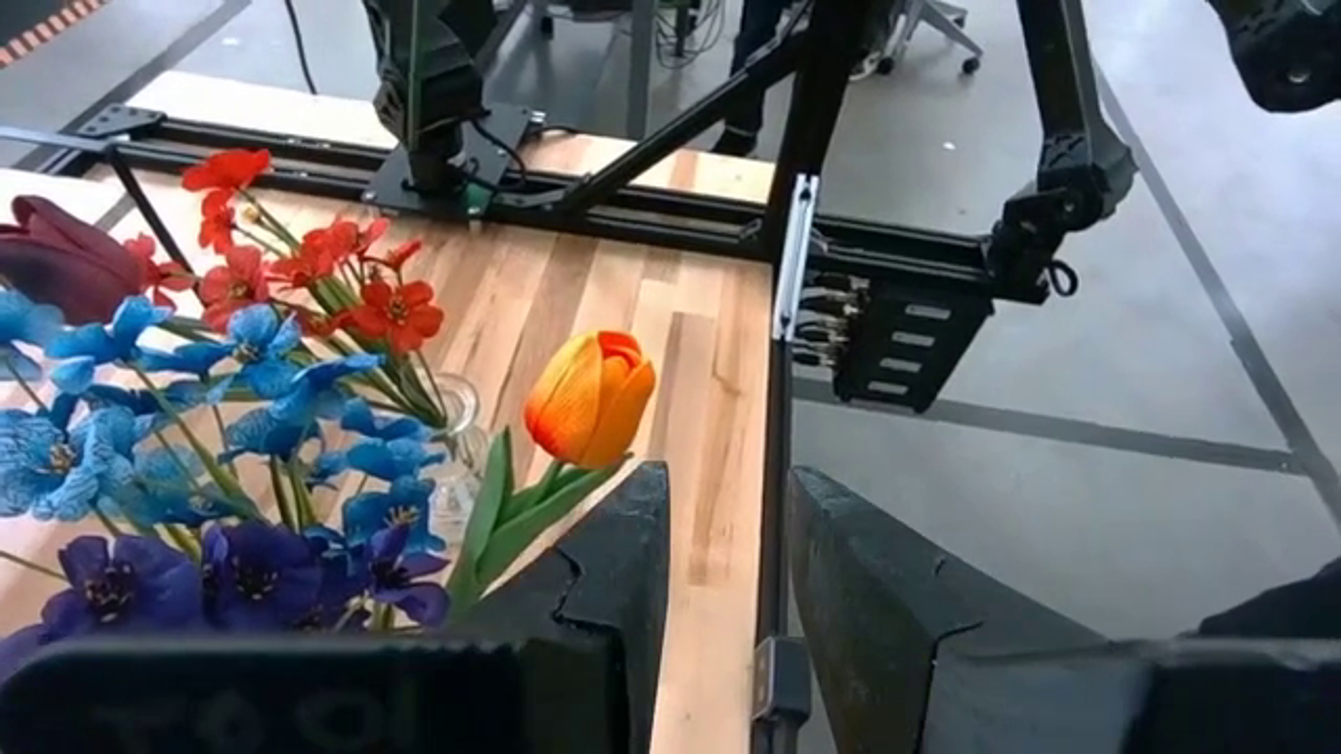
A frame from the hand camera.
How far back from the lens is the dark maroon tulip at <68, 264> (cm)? 24.1
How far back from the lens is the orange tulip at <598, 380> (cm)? 19.3
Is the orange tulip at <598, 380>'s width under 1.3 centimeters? no
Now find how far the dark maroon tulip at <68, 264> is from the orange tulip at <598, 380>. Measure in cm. 20.6
